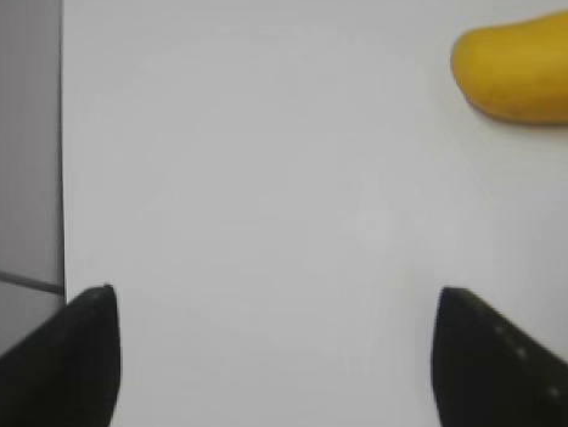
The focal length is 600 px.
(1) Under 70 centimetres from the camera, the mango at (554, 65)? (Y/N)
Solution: Y
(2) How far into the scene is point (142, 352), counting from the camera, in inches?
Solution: About 16.9 inches.
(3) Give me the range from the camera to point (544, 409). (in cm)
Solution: Approximately 8.0 centimetres.
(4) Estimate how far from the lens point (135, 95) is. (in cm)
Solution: About 50.2 centimetres.
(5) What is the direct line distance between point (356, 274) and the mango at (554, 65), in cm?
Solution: ~16.4 centimetres
